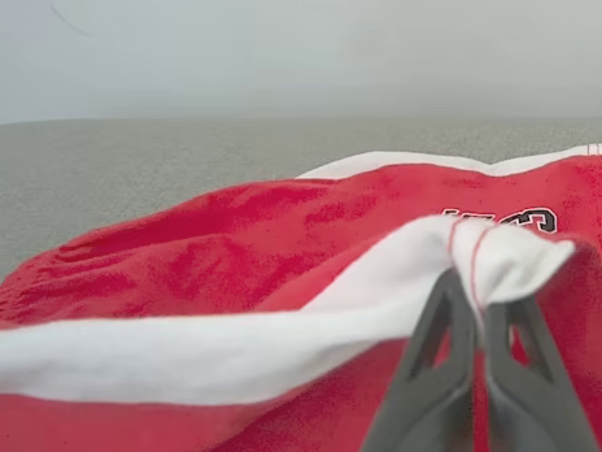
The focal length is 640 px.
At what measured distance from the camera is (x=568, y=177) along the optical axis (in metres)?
0.29

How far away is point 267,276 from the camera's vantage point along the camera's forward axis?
308mm

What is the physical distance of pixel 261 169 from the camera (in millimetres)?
411

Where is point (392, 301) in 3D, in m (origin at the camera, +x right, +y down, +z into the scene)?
(0.017, 0.014, 0.120)

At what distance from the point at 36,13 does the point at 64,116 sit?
13.4cm

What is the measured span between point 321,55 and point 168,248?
1.047 ft

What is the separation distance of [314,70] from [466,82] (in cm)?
14.5

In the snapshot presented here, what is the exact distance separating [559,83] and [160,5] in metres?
0.37

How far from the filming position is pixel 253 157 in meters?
0.43

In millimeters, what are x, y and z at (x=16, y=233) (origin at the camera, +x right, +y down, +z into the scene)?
(-164, 4, 443)

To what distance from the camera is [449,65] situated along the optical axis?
0.53 m

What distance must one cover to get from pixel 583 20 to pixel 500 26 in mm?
66

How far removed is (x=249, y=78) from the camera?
64.8 centimetres

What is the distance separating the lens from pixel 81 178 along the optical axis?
18.63 inches

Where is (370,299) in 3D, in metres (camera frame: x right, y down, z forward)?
(0.013, 0.014, 0.125)

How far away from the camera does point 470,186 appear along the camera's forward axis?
31.3 cm

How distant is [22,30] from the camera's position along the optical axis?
0.75m
